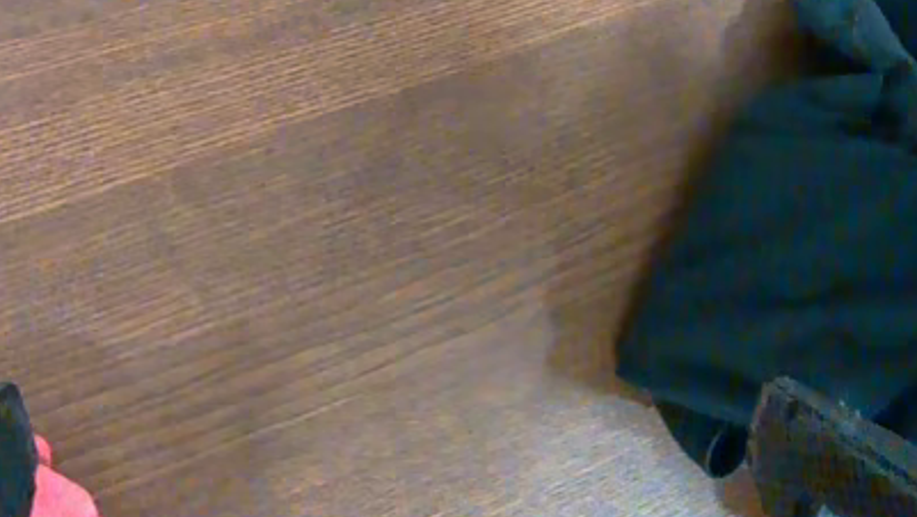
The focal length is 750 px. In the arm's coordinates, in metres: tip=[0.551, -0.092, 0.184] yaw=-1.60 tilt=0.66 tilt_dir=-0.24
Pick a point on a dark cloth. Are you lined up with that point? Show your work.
Dark cloth: at (902, 223)
Going straight down, the gripper lands at: (314, 340)
Gap right in the picture: about 0.213 m
Gap up in the picture: about 0.044 m
Picture right, in the arm's axes = (cos(yaw), sin(yaw)) = (cos(-1.60), sin(-1.60)) = (-0.029, -1.000)
Picture up, in the arm's axes = (-sin(yaw), cos(yaw)) = (1.000, -0.029)
Move = gap right * picture right + gap up * picture up = 0.213 * (-0.029, -1.000) + 0.044 * (1.000, -0.029) = (0.038, -0.214) m
New position = tip + move = (0.551, -0.092) + (0.038, -0.214) = (0.589, -0.306) m
Length of the move = sqrt(0.038^2 + (-0.214)^2) = 0.217 m
Lined up (within 0.02 m)? 0.217 >= 0.02, so no
